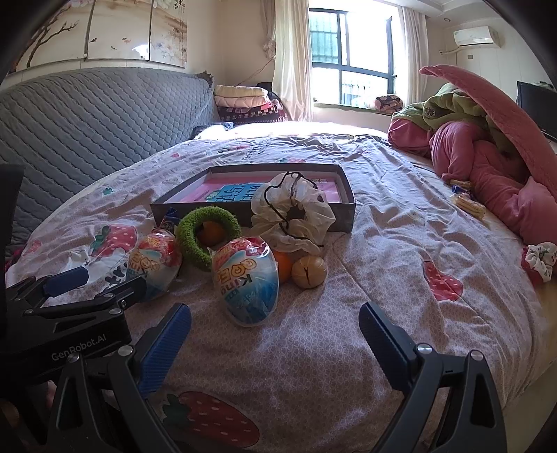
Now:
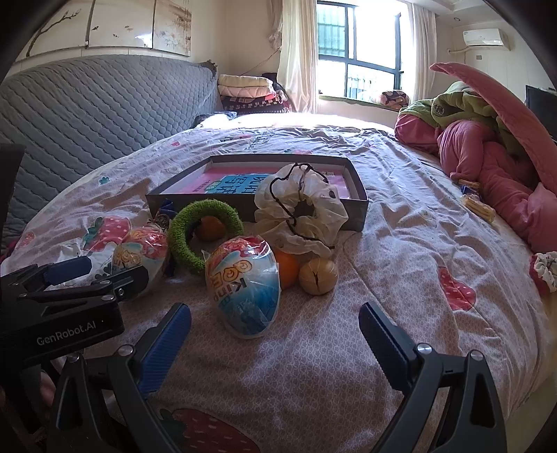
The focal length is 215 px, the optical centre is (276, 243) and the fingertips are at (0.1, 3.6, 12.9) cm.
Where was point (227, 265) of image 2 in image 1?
[235, 262]
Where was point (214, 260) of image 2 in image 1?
[222, 258]
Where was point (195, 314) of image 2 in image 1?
[200, 307]
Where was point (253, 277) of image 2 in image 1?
[257, 273]
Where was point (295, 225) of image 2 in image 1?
[287, 228]
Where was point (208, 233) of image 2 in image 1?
[209, 237]
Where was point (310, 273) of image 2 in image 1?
[301, 268]
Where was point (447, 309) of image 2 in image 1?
[430, 298]
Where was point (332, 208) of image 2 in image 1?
[321, 211]
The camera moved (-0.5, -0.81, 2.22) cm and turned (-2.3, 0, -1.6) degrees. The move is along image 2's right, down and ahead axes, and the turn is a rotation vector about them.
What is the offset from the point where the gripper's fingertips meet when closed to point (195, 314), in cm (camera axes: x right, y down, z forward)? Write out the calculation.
Match in image 1: (200, 307)
Lens distortion: too large to triangulate
Depth ≈ 14.7 cm
Right of the camera ≈ -6.1 cm
Down from the camera ≈ 5.3 cm
Offset = (right, down, depth) − fingertips = (-6.1, 5.3, 14.7) − (0.1, 3.6, 12.9) = (-6.2, 1.7, 1.8) cm
Between the fingers? no
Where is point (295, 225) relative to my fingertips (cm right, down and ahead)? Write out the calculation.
Match in image 1: (287, 228)
Lens distortion: small
With the camera's turn undone = (287, 228) rotated by (2.3, 0, 1.6) degrees = (288, 220)
Shift in x = 288 − 295 = -7 px, too small to triangulate
Depth ≈ 17.9 cm
Right of the camera = (x − centre x) × depth / focal length = (295 − 276) × 17.9 / 215 = 1.6 cm
Down from the camera = (y − centre y) × depth / focal length = (225 − 243) × 17.9 / 215 = -1.5 cm
Offset = (right, down, depth) − fingertips = (1.6, -1.5, 17.9) − (0.1, 3.6, 12.9) = (1.5, -5.1, 5.0) cm
Between the fingers? no
